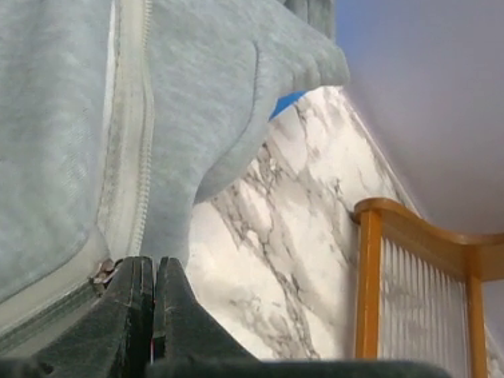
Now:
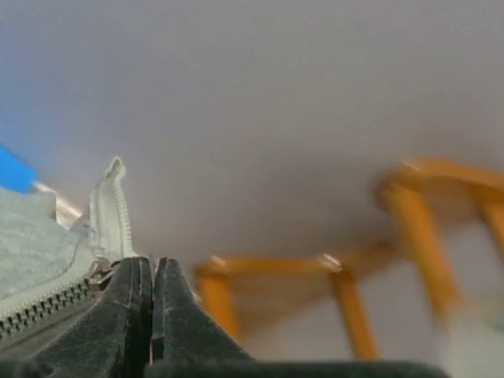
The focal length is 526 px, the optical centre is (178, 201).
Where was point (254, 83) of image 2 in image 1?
out of view
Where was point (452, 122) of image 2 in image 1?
out of view
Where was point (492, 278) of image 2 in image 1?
out of view
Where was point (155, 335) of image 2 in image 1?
on the gripper
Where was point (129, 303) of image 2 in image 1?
on the gripper
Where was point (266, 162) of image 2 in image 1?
out of view
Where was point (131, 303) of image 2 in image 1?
on the gripper
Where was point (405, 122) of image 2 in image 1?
out of view
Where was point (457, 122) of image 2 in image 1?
out of view
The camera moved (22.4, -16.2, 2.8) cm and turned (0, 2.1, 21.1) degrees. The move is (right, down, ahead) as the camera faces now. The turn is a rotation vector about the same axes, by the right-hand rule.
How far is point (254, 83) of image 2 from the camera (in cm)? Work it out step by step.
Match in image 1: out of view, so can't triangulate
Estimated depth ≈ 34.4 cm
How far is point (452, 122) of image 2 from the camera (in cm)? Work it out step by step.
Match in image 1: out of view, so can't triangulate
Estimated depth ≈ 30.8 cm
